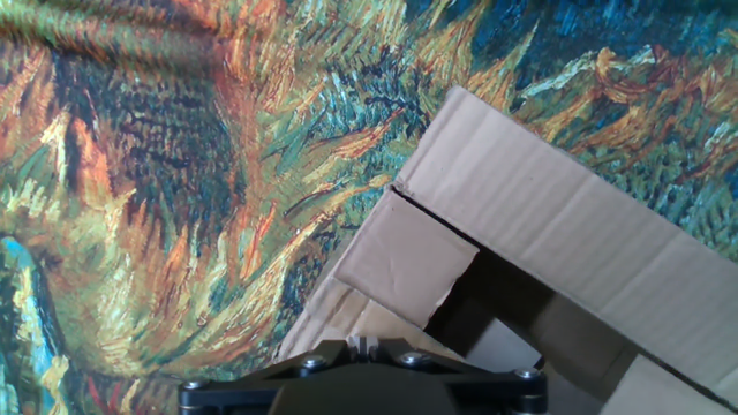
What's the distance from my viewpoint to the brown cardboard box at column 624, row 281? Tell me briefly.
23 cm, roughly.

